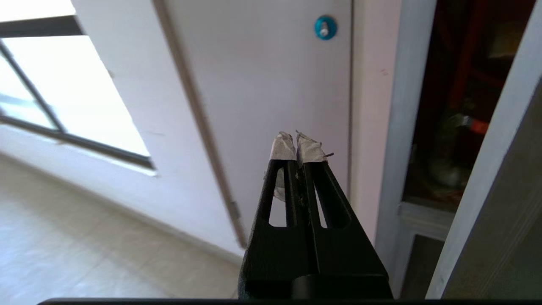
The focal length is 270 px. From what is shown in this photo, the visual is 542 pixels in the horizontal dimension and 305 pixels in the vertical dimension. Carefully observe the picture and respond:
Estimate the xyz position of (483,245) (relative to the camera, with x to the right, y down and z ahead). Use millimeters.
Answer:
(124, 54, 154)

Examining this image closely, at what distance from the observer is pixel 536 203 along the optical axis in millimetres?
130

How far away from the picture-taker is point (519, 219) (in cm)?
13.9

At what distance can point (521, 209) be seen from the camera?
0.439ft

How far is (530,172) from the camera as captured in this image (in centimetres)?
12.0

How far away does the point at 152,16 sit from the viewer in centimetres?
75.3

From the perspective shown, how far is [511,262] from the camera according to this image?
0.532 feet

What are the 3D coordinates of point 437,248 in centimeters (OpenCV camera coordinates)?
(29.6, 17.2, 47.6)

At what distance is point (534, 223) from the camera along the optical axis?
0.458 feet

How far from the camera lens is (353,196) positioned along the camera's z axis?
2.464ft

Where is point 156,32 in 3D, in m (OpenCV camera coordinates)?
(-0.330, -0.346, 0.778)

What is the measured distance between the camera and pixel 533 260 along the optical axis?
0.16 meters
